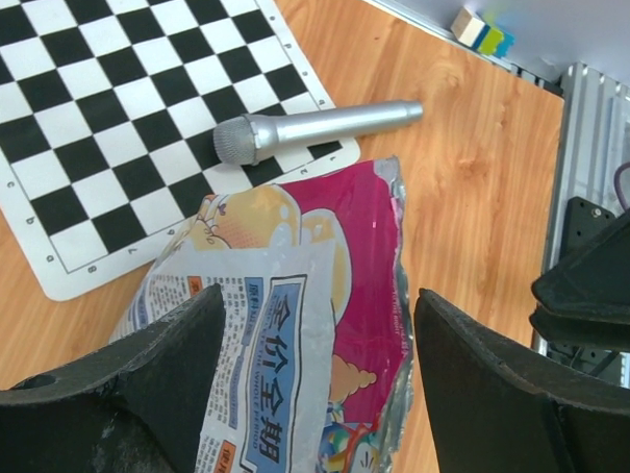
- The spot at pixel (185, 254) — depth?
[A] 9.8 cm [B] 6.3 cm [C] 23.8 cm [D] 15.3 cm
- [C] 23.8 cm
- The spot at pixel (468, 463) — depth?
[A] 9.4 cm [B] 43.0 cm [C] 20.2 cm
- [A] 9.4 cm
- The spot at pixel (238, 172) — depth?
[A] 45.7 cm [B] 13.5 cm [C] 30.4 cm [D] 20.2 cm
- [A] 45.7 cm
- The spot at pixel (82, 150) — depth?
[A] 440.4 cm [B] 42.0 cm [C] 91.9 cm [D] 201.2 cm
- [B] 42.0 cm
